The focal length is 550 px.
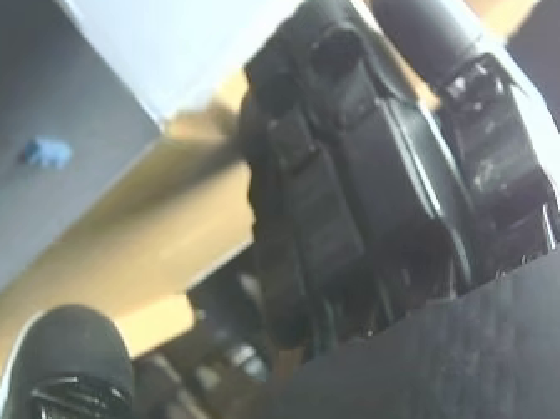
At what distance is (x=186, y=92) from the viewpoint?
0.128 meters

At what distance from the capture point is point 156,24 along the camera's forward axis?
5.19 inches

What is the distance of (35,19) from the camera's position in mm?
318

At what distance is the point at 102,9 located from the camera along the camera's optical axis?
0.138 metres

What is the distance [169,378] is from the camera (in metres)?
2.337

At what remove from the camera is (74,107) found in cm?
39.9

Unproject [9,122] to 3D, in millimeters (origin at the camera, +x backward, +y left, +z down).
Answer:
(-367, 170, -54)

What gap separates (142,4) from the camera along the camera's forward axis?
0.133 metres

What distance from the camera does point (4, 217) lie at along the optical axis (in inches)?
17.54

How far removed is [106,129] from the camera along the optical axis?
0.446 m
